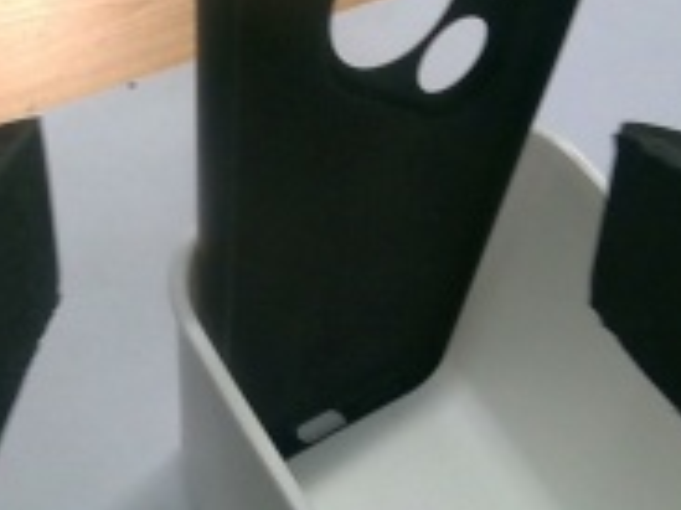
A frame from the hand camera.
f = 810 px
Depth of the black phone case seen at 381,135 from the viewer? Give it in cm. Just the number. 15.5
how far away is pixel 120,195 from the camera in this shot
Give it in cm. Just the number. 26.8
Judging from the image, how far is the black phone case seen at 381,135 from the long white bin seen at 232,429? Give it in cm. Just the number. 6.1
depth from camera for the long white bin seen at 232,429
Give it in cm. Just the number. 13.8
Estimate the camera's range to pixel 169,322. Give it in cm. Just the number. 24.5
